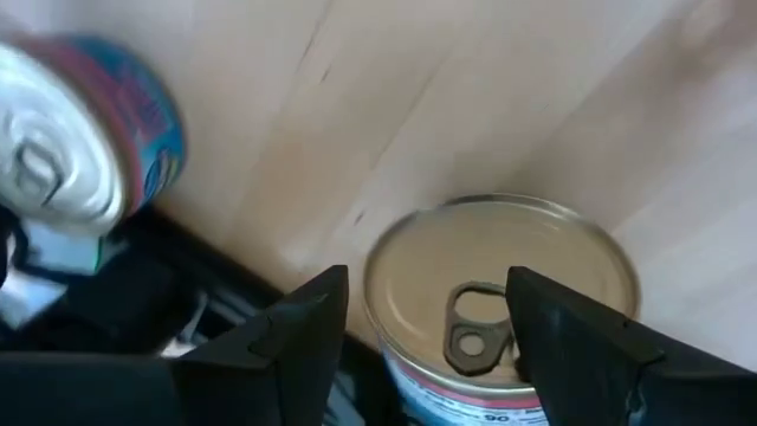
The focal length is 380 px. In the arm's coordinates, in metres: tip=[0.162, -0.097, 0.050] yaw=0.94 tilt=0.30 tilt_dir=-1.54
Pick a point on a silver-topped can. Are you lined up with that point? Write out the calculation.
Silver-topped can: at (71, 130)
Where the gripper would land: (441, 189)
Offset right in the picture: about -0.138 m
Offset up in the picture: about 0.028 m
Picture right, in the arm's axes = (cos(yaw), sin(yaw)) = (cos(0.94), sin(0.94)) = (0.590, 0.808)
Picture up, in the arm's axes = (-sin(yaw), cos(yaw)) = (-0.808, 0.590)
Move = offset right * picture right + offset up * picture up = -0.138 * (0.590, 0.808) + 0.028 * (-0.808, 0.590) = (-0.104, -0.095) m
New position = tip + move = (0.162, -0.097) + (-0.104, -0.095) = (0.058, -0.192) m
Length of the move = sqrt((-0.104)^2 + (-0.095)^2) = 0.141 m
Lined up (within 0.02 m)? 0.141 >= 0.02, so no
